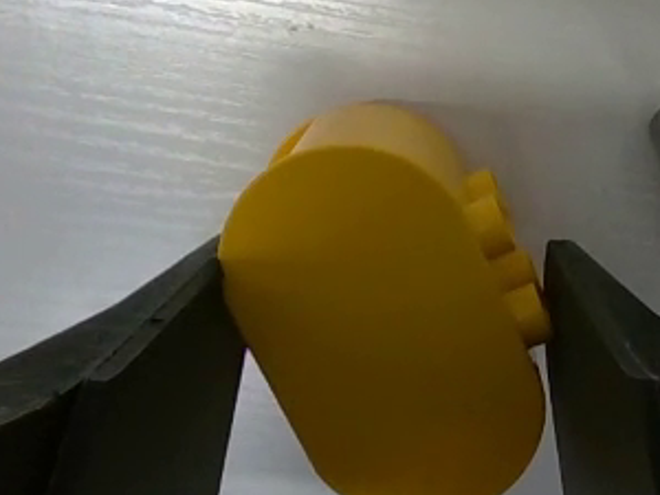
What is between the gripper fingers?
A yellow toy brick
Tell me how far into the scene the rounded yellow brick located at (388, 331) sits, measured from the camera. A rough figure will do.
around 5 in
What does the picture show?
A yellow toy brick with rounded ends and studs on one side is between two dark gripper fingers, above a pale surface.
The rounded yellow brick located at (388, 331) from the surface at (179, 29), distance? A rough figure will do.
around 3 in
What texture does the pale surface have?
Faint wood-grain-like streaks
